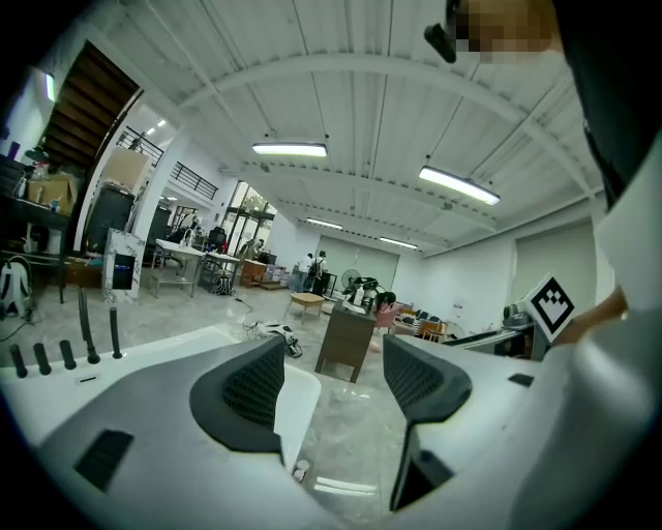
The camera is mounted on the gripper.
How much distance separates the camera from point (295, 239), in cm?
approx. 506.5 cm

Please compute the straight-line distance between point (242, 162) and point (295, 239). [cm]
approx. 277.7 cm

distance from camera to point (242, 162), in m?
approx. 2.860 m

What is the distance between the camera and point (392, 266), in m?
approx. 4.700 m

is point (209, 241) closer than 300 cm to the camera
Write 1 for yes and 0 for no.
0

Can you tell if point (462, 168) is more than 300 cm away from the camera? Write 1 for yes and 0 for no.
0

